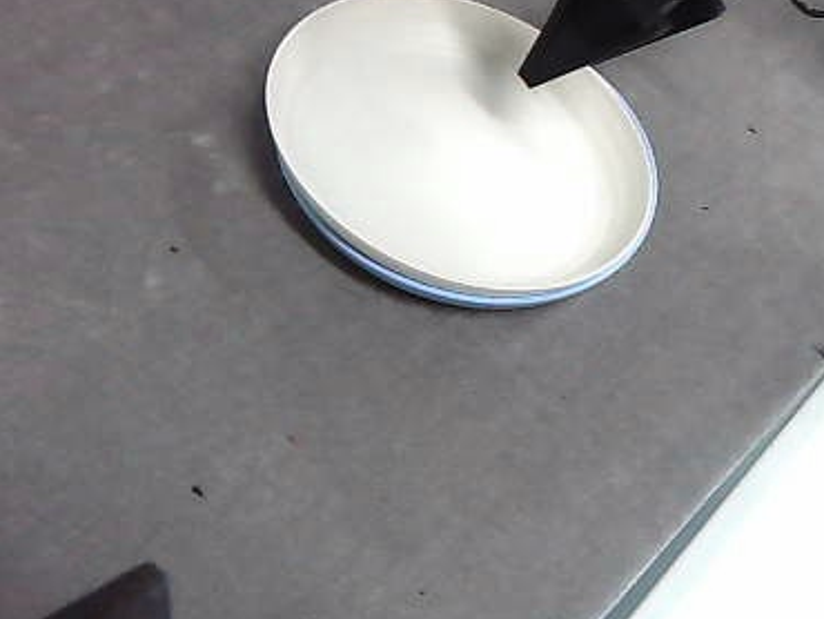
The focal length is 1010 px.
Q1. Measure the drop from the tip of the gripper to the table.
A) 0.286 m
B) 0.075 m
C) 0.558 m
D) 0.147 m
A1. A) 0.286 m

